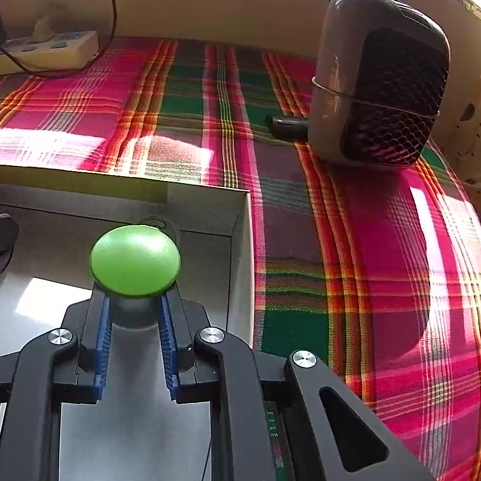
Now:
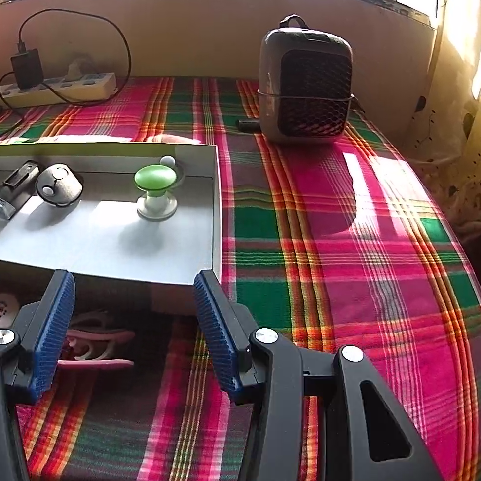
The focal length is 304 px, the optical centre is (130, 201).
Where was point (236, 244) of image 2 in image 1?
hidden
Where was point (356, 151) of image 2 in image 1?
[423, 185]
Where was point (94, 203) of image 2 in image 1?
[24, 284]
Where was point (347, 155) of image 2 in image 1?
[414, 191]
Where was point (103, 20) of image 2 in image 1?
out of view
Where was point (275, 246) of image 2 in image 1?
hidden
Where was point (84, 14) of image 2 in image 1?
out of view
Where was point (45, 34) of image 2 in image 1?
out of view
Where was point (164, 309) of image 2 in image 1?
out of view
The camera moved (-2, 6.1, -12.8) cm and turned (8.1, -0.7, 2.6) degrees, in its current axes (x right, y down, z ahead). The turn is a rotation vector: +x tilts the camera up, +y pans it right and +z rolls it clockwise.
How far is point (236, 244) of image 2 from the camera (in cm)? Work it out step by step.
In image 1: hidden, so can't triangulate
Depth ≈ 21.7 cm
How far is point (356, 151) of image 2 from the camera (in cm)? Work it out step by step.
In image 1: (423, 185)
Lens distortion: too large to triangulate
Depth ≈ 30.2 cm
